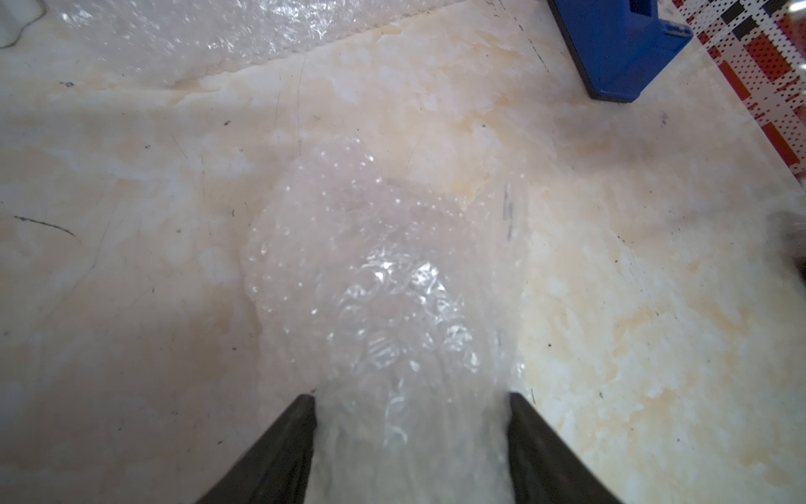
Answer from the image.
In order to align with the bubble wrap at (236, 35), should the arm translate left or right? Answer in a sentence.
The bubble wrap at (236, 35) lies to the gripper's left.
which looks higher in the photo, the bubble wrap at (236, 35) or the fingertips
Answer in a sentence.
In the photo, the bubble wrap at (236, 35) appears higher than the fingertips.
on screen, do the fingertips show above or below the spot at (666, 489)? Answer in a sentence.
The fingertips appear above the spot at (666, 489) in the picture.
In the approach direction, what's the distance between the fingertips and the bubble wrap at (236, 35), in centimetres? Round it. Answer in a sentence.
Along where the gripper points, the separation between its tips and the bubble wrap at (236, 35) is 14 centimetres.
